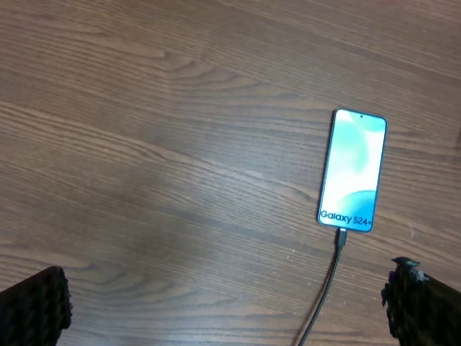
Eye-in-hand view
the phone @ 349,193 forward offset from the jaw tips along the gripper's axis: 11.3 in
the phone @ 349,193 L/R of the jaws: Right
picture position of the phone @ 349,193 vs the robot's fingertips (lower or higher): Higher
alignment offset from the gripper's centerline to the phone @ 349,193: Right 6.8 in and down 5.2 in
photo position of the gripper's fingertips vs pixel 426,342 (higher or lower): Higher
